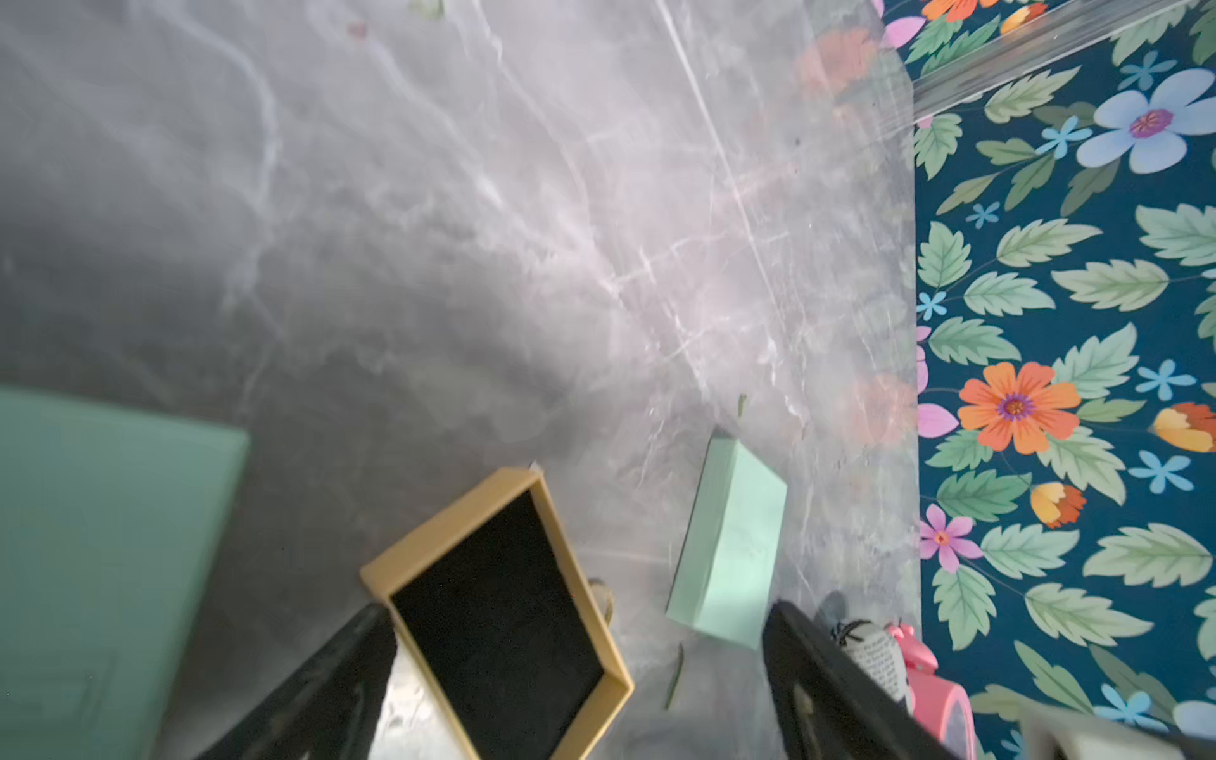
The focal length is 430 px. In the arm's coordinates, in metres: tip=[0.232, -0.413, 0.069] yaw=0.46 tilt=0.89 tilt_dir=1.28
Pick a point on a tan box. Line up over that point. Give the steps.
Tan box: pixel (415, 552)
Spot straight below the gripper: (512, 587)
Gap right in the picture ≈ -0.025 m
Gap up in the picture ≈ 0.011 m
Picture right, in the arm's axes = (cos(yaw), sin(yaw)) = (cos(0.46), sin(0.46)) = (0.896, 0.444)
Picture up, in the arm's axes = (-sin(yaw), cos(yaw)) = (-0.444, 0.896)
Move = gap right × picture right + gap up × picture up = -0.025 × (0.896, 0.444) + 0.011 × (-0.444, 0.896) = (-0.027, -0.001) m
New position = tip + move = (0.232, -0.413) + (-0.027, -0.001) = (0.205, -0.414) m
Length of the move = √((-0.027)² + (-0.001)²) = 0.027 m
Lined up to begin with (within 0.02 m)? 0.027 ≥ 0.02, so no
